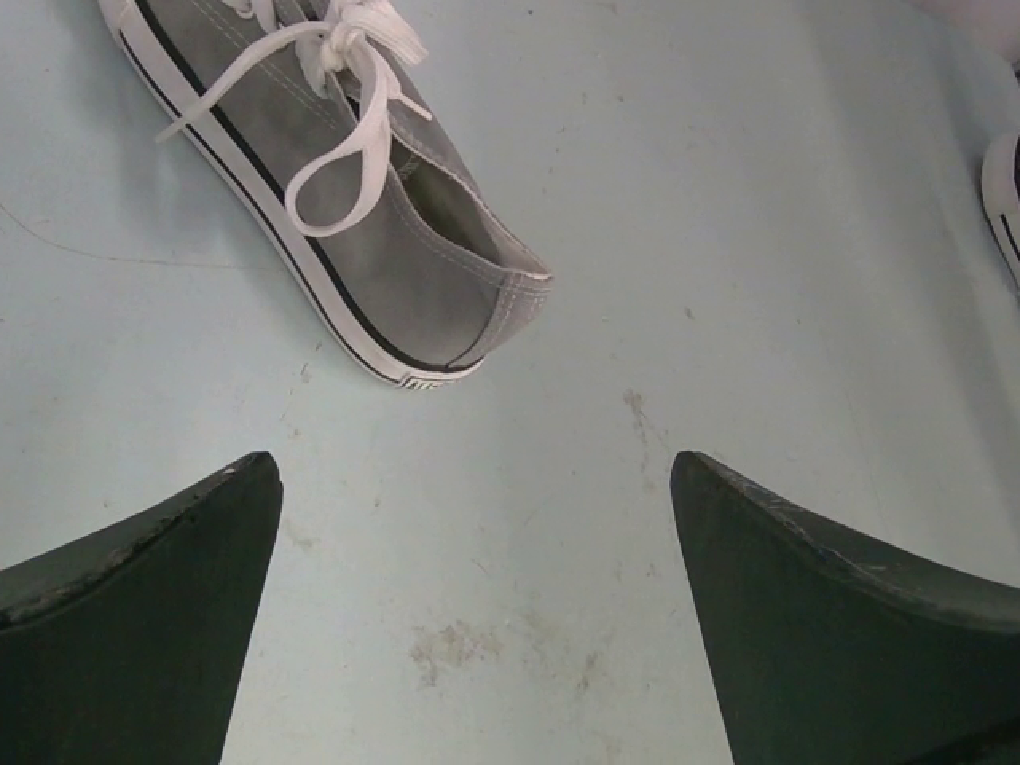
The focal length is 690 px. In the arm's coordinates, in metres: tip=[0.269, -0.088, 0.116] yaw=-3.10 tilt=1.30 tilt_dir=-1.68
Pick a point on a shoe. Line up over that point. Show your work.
Shoe: at (274, 78)
Going straight down, the gripper lands at: (331, 538)
Offset right in the image ≈ -0.045 m
Offset up in the image ≈ 0.146 m
Image right, in the arm's axes = (cos(yaw), sin(yaw)) = (cos(-3.10), sin(-3.10)) = (-0.999, -0.042)
Image up, in the arm's axes = (-sin(yaw), cos(yaw)) = (0.042, -0.999)
Move = offset right × image right + offset up × image up = -0.045 × (-0.999, -0.042) + 0.146 × (0.042, -0.999) = (0.051, -0.144) m
New position = tip + move = (0.269, -0.088) + (0.051, -0.144) = (0.320, -0.232) m
Length of the move = √(0.051² + (-0.144)²) = 0.153 m
Lined up already (within 0.02 m)? 0.153 ≥ 0.02, so no
